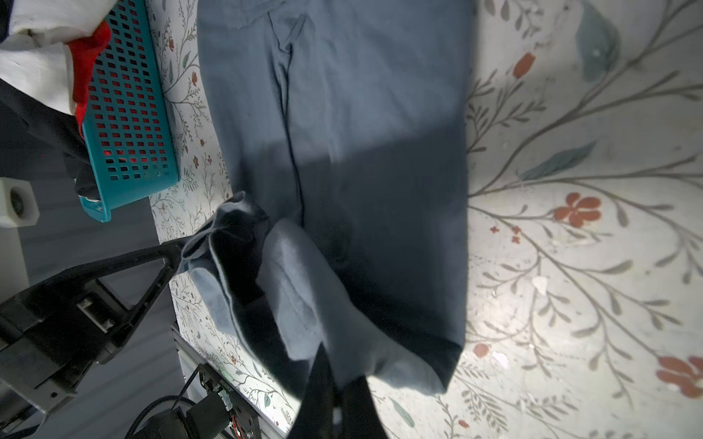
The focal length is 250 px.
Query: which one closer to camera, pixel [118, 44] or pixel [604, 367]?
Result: pixel [604, 367]
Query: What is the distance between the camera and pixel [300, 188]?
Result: 21.2cm
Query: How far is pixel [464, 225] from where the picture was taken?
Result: 14.3cm
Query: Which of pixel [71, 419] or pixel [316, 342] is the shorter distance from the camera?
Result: pixel [316, 342]
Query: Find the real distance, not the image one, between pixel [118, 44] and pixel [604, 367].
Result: 55.3cm
